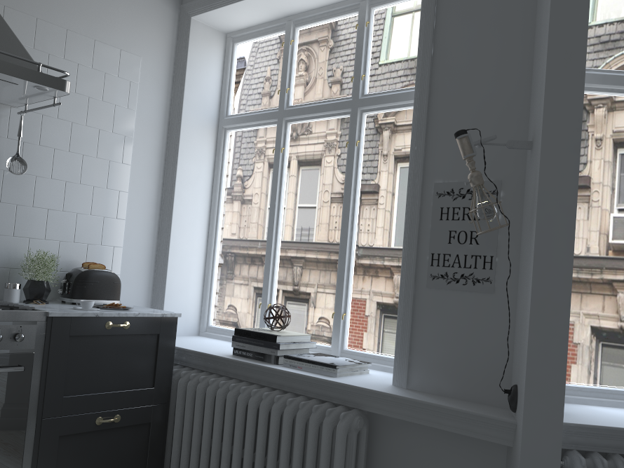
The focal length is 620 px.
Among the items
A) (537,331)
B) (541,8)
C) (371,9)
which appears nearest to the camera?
(537,331)

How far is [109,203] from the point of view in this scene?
3.70 metres

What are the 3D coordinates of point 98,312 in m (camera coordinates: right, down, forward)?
(-1.02, 0.37, 3.00)

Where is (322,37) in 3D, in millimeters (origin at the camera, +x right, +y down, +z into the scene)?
(61, -1167, 3717)

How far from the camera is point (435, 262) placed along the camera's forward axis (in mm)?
2656

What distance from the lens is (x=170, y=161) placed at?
3.97 m

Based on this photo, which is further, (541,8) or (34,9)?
(34,9)

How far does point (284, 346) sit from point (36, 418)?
3.81 feet

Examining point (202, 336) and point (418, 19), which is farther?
point (202, 336)

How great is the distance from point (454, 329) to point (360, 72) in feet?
5.24

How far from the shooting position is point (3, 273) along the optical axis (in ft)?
10.7

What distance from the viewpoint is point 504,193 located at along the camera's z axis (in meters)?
2.49

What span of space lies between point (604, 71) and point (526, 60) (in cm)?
51

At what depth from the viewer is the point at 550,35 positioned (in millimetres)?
2153

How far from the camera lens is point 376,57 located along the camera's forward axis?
3.44m

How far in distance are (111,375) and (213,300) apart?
3.75 ft

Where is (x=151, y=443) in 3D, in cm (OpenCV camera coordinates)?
(-83, 108, 321)

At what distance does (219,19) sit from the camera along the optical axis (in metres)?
4.01

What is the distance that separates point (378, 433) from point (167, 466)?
4.17 ft

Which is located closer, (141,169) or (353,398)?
(353,398)

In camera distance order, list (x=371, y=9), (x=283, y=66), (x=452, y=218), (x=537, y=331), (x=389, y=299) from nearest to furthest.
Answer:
1. (x=537, y=331)
2. (x=452, y=218)
3. (x=389, y=299)
4. (x=371, y=9)
5. (x=283, y=66)

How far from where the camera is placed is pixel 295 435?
8.98 feet

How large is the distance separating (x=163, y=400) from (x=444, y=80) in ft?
6.98
